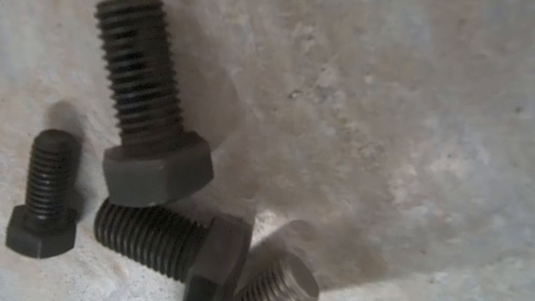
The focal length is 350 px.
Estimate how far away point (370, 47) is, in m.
0.077
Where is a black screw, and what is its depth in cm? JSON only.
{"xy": [41, 226], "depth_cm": 9.9}
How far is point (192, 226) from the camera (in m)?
0.094
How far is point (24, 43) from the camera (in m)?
0.092
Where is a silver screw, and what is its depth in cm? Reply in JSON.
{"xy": [277, 297], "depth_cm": 9.3}
